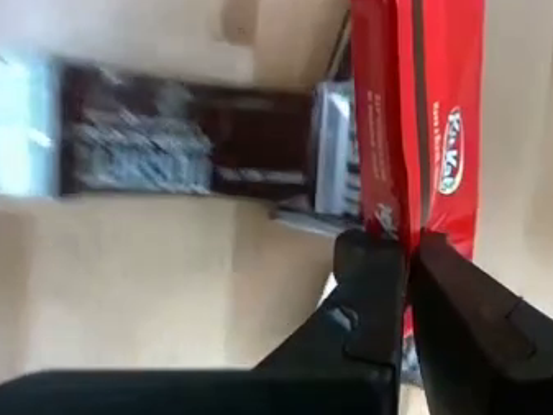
How far is the spot at x=41, y=281 to the red-wrapped bar at x=417, y=125? The distance is about 9.5cm.
Give me the depth of the red-wrapped bar at x=417, y=125. Depth: 9.2cm.
Can you estimate how far the spot at x=455, y=225 is from the spot at x=182, y=356? Best guess: 8.0cm.
The spot at x=499, y=72 and the spot at x=146, y=364: distance? About 12.6cm apart.
please estimate depth for the spot at x=499, y=72 Approximately 14.8cm.
Compare the depth of the spot at x=199, y=355 and the spot at x=455, y=225. Which is farther? The farther one is the spot at x=199, y=355.
Work out how far the spot at x=41, y=281 is from the camera's viewpoint. Close to 13.5cm.
Which one is more in the foreground, the spot at x=411, y=281 or the spot at x=146, y=364? The spot at x=411, y=281 is nearer.
